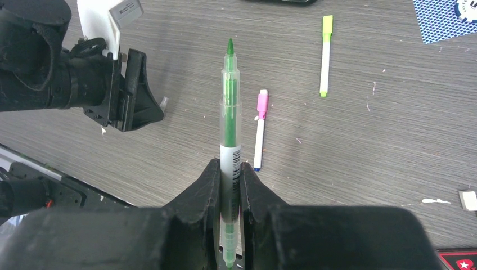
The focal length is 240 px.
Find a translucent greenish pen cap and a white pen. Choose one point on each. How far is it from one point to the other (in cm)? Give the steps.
Translucent greenish pen cap: pixel (328, 18), depth ≈ 31.8 cm
White pen: pixel (262, 104), depth ≈ 33.5 cm
Offset in the image plane ≈ 14.1 cm
Depth offset = 33.5 - 31.8 = 1.7 cm
Total distance = √(offset in the image plane² + depth offset²) = √(14.1² + 1.7²) = 14.2 cm
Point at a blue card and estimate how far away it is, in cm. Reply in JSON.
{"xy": [441, 25], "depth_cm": 28.8}
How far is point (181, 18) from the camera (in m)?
0.400
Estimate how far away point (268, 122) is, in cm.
34.2
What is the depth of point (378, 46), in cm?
30.7
